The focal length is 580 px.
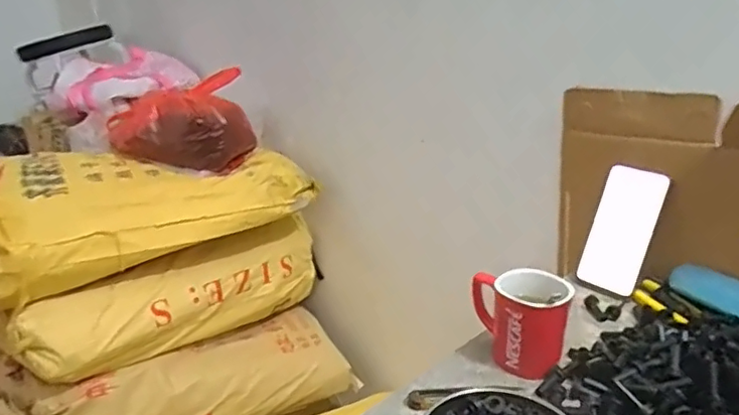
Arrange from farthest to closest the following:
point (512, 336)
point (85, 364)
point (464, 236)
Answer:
point (464, 236), point (85, 364), point (512, 336)

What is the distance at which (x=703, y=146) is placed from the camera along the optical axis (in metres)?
0.733

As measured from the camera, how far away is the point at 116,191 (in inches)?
43.84

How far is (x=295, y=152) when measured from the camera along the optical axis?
1468mm

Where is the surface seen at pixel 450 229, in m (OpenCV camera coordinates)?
(0.224, 0.060, 1.617)

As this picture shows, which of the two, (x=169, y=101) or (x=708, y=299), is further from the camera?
(x=169, y=101)

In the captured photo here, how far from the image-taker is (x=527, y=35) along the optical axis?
130.3 centimetres

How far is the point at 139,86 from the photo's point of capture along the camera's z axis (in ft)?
5.339

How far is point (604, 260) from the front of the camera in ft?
2.597

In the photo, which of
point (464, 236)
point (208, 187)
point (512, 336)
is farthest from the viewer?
point (464, 236)

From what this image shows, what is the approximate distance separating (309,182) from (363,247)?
0.445 m

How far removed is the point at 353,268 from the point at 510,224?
46.5cm

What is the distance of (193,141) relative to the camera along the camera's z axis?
47.98 inches

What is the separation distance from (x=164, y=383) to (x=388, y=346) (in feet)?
2.539

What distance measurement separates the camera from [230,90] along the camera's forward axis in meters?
1.353

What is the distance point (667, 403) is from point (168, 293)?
905 millimetres

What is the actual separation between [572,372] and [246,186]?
785 mm

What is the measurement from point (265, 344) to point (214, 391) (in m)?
0.151

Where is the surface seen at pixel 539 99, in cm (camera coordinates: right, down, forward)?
(40.7, -26.0, 139.6)

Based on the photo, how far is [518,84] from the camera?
1.376m

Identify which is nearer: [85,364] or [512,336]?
[512,336]

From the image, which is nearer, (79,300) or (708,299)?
(708,299)

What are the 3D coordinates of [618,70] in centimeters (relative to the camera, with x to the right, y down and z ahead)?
(57.7, -31.8, 134.4)
